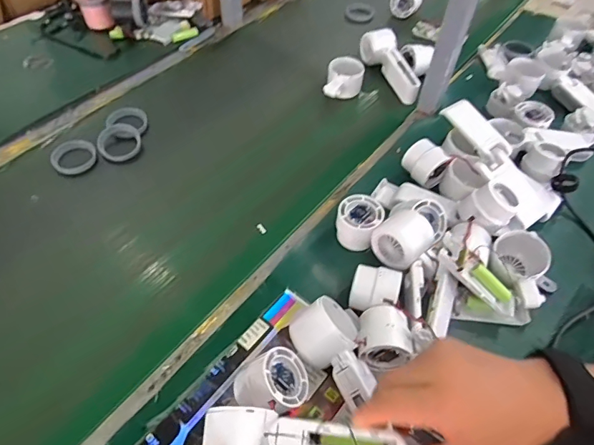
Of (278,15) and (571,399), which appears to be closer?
(571,399)

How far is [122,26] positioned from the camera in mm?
814

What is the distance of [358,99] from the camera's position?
0.755 metres

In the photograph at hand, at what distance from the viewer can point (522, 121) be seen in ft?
2.164

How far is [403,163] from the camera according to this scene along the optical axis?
61.2cm

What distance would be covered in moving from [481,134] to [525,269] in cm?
18.5

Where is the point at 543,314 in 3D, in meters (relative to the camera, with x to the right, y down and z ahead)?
(0.278, 0.104, 0.494)

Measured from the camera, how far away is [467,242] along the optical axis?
0.490 metres

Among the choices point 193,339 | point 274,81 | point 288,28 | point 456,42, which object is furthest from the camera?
point 288,28

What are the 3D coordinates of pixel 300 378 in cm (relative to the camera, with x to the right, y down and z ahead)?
(0.4, 14.5, 40.9)

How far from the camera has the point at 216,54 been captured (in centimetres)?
81.3

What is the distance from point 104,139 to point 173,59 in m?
0.228

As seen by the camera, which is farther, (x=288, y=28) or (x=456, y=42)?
(x=288, y=28)

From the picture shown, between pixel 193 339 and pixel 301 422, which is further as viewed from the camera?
pixel 193 339

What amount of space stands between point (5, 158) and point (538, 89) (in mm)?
859

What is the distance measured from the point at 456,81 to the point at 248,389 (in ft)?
2.234

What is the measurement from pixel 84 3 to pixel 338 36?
1.621 feet

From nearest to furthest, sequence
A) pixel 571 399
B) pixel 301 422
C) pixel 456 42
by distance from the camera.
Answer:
pixel 571 399, pixel 301 422, pixel 456 42

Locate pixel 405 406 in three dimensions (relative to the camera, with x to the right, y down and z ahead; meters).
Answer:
(0.070, 0.119, 0.283)

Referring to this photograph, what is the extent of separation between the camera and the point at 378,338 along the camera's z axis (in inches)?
16.79

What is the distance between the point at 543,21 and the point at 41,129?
0.989 meters

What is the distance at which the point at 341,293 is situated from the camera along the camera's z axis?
0.511 m

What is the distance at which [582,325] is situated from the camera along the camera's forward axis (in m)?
0.489
